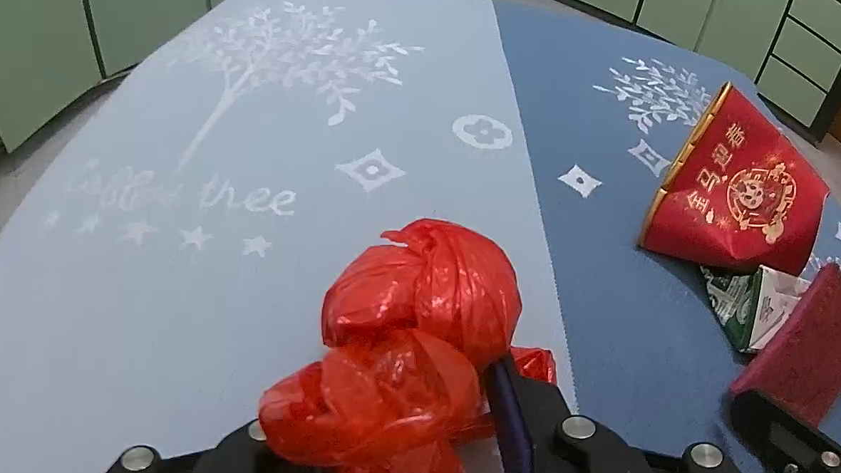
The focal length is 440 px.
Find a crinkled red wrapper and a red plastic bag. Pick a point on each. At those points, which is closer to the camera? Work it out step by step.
Crinkled red wrapper: at (738, 200), depth ≈ 16.0 cm
Red plastic bag: at (449, 283), depth ≈ 10.0 cm
Compare the depths: 10.0 < 16.0
Closer: red plastic bag
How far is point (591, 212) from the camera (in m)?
0.20
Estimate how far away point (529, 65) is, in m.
0.29
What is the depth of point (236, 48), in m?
0.27
